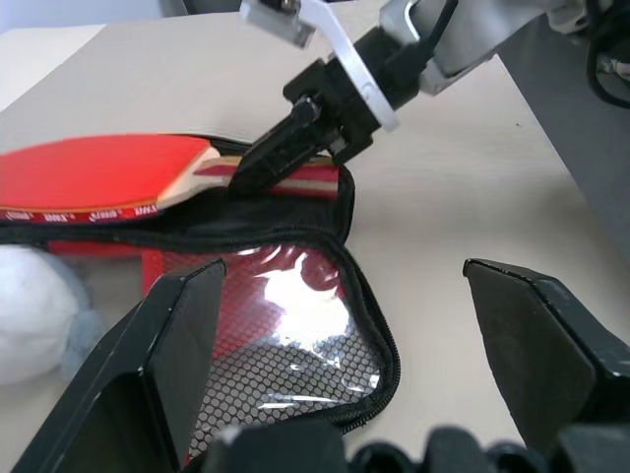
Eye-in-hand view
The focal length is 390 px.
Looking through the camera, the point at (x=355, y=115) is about 228 millimetres away.
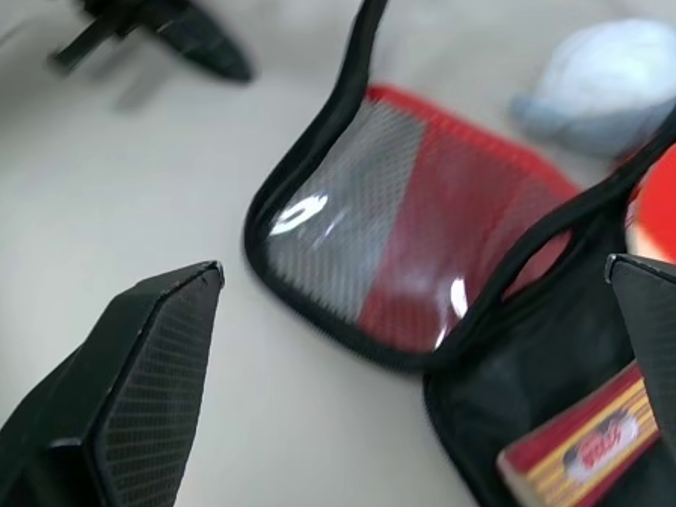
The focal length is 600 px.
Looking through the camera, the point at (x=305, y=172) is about 293 millimetres away.
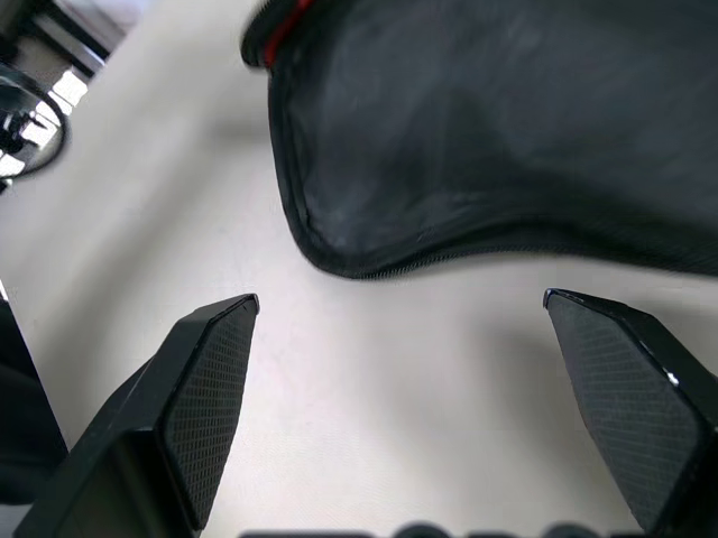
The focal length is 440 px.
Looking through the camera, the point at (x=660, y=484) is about 66 millimetres away.
